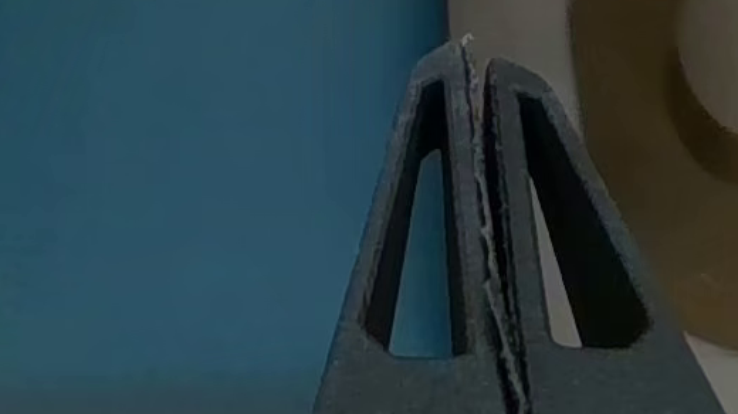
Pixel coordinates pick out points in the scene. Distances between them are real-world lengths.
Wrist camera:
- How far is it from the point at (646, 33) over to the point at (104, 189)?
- 86.8 centimeters
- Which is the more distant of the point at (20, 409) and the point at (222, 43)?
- the point at (222, 43)
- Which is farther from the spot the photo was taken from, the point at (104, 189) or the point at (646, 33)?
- the point at (646, 33)
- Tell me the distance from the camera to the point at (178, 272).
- 64.7 centimeters
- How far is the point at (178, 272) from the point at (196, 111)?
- 14.4 centimeters
